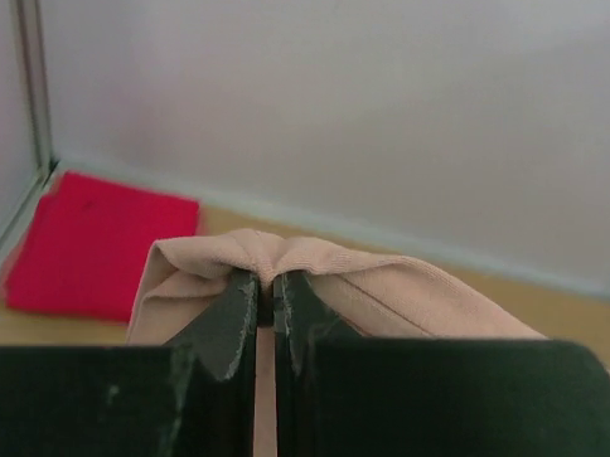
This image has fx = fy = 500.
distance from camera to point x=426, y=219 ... 90.0 centimeters.
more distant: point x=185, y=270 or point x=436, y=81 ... Point x=436, y=81.
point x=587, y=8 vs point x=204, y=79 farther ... Point x=204, y=79.
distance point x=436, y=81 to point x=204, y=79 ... 33.1 centimeters.
